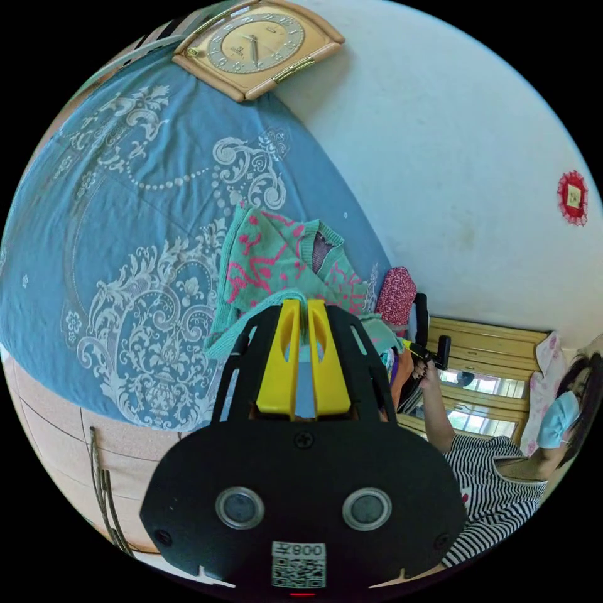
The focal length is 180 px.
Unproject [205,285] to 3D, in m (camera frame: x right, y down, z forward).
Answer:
(-0.249, -0.054, 0.409)

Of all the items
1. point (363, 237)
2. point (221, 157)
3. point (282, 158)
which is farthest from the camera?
point (363, 237)

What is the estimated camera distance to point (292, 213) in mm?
562

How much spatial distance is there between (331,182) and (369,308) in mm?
768

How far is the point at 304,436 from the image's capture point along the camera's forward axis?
0.050 meters

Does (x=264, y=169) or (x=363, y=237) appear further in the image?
(x=363, y=237)

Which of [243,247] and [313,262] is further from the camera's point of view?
[313,262]

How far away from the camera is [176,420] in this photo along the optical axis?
351mm

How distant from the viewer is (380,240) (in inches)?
43.47

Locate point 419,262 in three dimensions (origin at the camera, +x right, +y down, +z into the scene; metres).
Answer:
(0.890, -0.339, 1.145)

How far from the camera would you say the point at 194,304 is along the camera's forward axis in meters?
0.392

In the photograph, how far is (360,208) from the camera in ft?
2.872

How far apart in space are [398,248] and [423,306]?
637 millimetres

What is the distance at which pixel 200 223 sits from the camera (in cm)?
37.1

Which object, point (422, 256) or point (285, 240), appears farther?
point (422, 256)

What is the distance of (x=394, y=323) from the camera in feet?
3.567

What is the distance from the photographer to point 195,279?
1.268ft

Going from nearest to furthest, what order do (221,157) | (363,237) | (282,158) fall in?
(221,157)
(282,158)
(363,237)

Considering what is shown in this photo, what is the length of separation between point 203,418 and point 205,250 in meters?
0.473

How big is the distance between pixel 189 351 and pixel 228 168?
1.694 feet

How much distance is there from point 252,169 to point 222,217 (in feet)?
0.625

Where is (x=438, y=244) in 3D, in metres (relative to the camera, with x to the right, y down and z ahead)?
(0.873, -0.401, 0.898)

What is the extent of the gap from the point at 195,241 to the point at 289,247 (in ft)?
0.932
